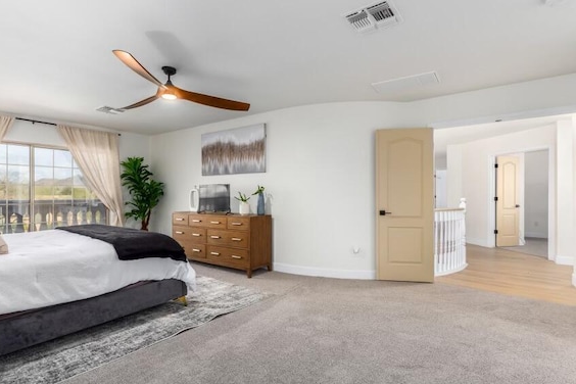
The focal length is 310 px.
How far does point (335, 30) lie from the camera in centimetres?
245

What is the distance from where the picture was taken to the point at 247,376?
197 cm

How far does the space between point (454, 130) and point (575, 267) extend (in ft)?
9.98

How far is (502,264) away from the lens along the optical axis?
524cm

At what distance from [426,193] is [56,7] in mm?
4153

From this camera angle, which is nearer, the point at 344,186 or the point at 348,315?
the point at 348,315

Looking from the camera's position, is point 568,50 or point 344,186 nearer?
point 568,50

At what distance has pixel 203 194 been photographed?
5.30 m

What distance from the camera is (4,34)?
2432 mm

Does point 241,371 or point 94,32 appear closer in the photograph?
point 241,371

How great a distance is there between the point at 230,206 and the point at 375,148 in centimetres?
254

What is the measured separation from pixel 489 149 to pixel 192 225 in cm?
653

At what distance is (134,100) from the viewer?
13.8ft

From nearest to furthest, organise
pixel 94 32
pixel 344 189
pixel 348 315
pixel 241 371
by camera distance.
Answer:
pixel 241 371 < pixel 94 32 < pixel 348 315 < pixel 344 189

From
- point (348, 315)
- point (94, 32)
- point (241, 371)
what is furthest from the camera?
point (348, 315)

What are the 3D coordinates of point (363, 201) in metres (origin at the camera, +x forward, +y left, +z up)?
(4.34, -1.05, -0.14)

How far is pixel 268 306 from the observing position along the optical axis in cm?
319

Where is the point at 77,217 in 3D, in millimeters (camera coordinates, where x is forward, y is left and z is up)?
(5496, 3804, -453)

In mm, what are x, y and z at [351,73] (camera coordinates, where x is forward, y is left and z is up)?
(3333, -684, 1277)

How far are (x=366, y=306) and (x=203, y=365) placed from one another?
5.87 ft

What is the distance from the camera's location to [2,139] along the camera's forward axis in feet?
15.1

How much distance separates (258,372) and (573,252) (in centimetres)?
531

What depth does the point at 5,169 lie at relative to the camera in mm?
4706
